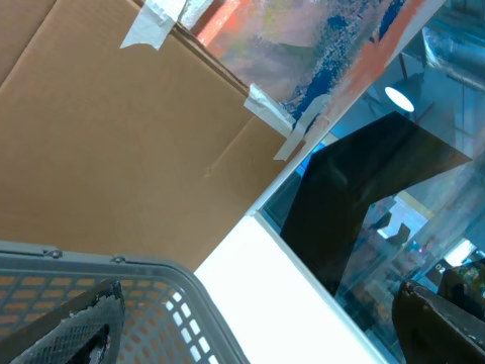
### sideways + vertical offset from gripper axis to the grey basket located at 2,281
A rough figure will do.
Left: 30 cm, down: 21 cm.

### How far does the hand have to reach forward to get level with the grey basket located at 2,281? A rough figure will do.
About 23 cm.

